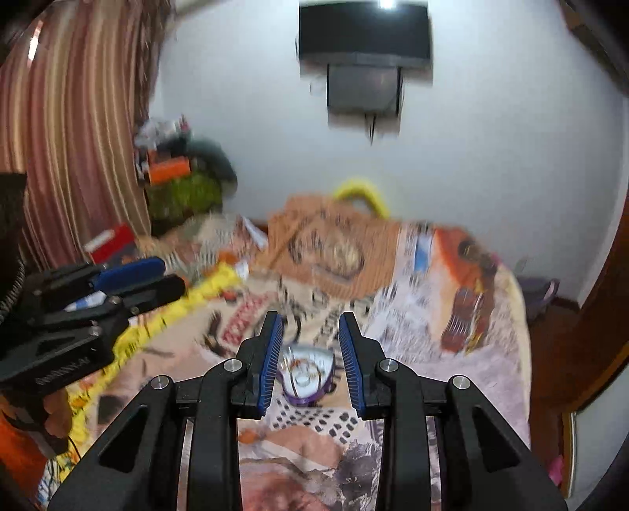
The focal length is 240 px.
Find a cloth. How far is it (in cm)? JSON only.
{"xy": [324, 243], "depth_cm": 65.7}
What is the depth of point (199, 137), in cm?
158.2
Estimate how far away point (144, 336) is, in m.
0.555
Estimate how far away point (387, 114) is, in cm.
105.3
